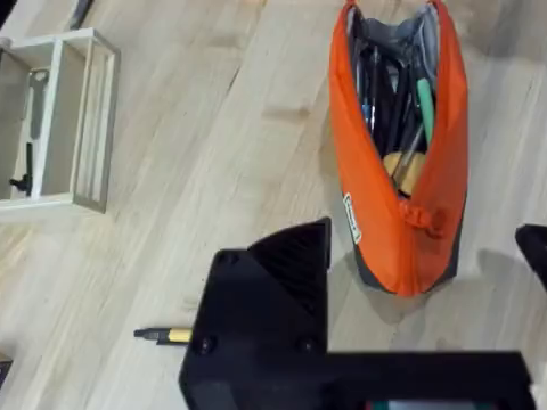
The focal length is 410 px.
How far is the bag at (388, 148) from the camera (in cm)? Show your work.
Real size ~ 9.1 cm
Opposite edges: (336, 148), (466, 148)
Apparent size = 466 - 336 = 130 px
Depth = focal length * real size / apparent size = 410 * 9.1 / 130 = 28.7 cm
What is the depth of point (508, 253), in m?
0.34
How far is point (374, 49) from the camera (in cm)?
36.2
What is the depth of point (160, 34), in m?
0.45
